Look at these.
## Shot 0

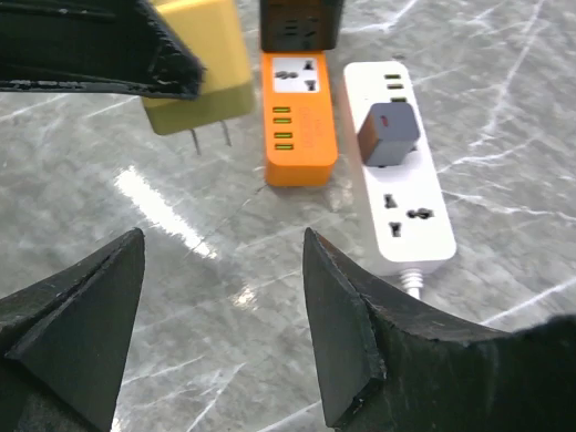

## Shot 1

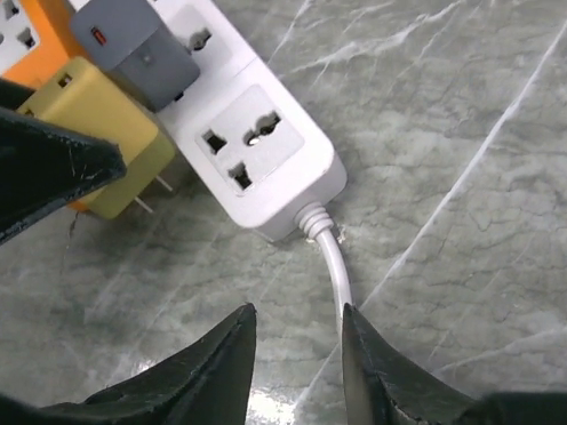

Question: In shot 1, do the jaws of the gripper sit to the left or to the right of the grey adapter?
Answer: right

